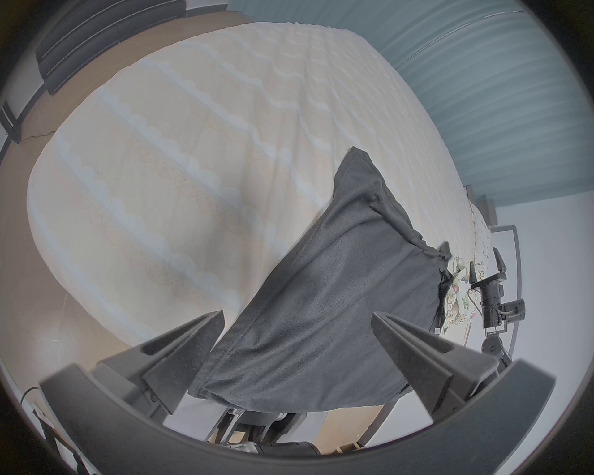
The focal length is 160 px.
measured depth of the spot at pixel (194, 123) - 135 mm
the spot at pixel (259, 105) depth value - 172 mm
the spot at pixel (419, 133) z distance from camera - 457 mm
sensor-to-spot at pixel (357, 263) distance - 204 mm
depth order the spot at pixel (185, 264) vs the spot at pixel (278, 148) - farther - the spot at pixel (278, 148)
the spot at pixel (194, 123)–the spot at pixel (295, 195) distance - 142 mm
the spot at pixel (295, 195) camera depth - 181 mm
